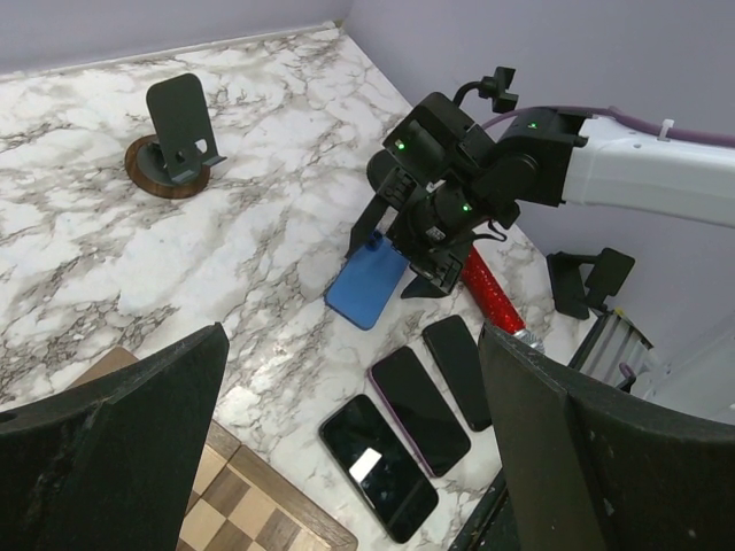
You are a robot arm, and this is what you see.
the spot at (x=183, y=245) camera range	50 centimeters
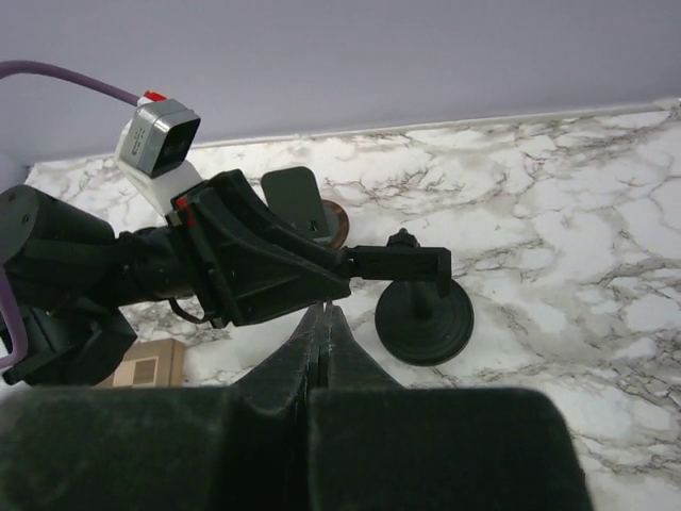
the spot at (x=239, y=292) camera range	29 centimeters
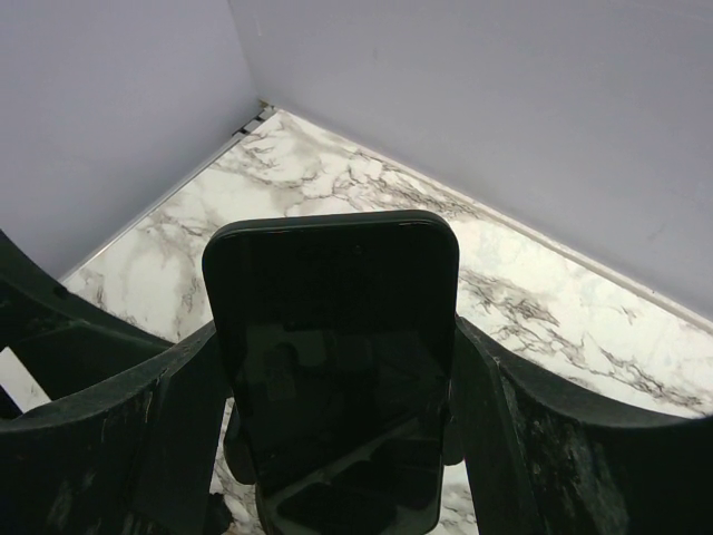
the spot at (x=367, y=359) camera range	14 centimeters
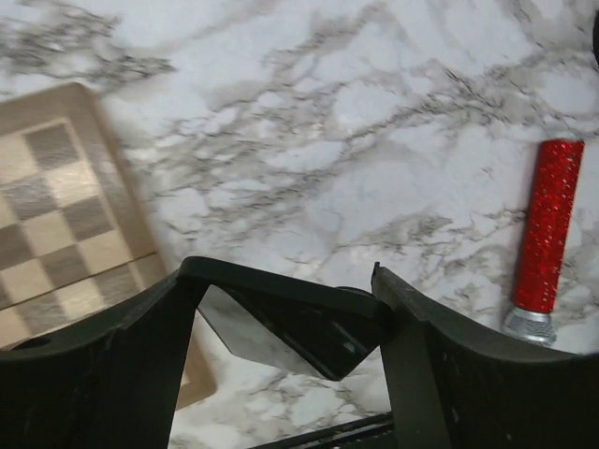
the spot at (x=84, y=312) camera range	30 centimeters
